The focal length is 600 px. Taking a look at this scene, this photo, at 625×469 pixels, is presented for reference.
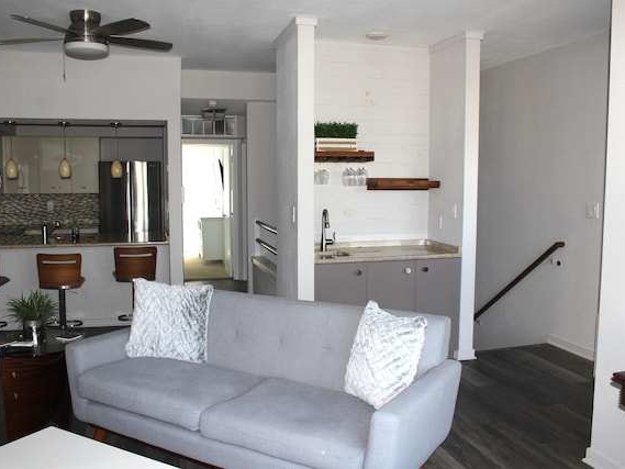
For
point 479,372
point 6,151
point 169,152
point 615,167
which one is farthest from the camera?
point 6,151

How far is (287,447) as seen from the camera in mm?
2578

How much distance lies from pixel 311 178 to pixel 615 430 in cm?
271

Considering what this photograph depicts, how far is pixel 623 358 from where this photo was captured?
2994 mm

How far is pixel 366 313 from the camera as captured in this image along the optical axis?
2961 millimetres

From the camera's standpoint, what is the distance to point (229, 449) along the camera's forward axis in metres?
2.79

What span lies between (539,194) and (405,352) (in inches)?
141

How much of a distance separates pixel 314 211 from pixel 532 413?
245cm

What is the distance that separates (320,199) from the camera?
5.36 metres

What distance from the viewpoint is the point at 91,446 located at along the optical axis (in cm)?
246

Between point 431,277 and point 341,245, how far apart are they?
2.82 feet

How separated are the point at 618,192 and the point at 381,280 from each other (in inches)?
87.2

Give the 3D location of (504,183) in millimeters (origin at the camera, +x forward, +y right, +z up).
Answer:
(6243, 2006, 527)

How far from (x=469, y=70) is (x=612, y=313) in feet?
8.63

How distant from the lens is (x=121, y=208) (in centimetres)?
857

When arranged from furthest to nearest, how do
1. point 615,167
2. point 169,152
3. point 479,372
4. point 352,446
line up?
1. point 169,152
2. point 479,372
3. point 615,167
4. point 352,446

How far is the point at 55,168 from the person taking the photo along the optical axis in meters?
8.42

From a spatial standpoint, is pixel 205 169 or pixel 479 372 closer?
pixel 479 372

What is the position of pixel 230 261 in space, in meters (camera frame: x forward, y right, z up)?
(9.46, -1.29, -0.43)

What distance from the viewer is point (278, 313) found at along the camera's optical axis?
3.37m

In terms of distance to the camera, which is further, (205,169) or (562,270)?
(205,169)

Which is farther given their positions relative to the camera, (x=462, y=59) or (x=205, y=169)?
(x=205, y=169)

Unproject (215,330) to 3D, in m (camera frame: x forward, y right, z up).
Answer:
(3.58, -0.57, -0.57)
